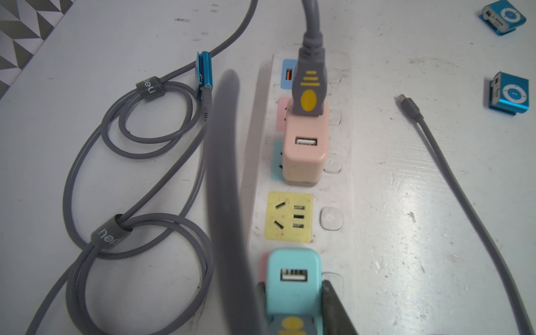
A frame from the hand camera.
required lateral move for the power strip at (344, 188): right
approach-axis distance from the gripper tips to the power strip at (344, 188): 6.3 centimeters
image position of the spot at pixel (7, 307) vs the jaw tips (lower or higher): lower
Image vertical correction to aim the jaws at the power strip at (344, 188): up
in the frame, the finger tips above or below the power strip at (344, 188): below
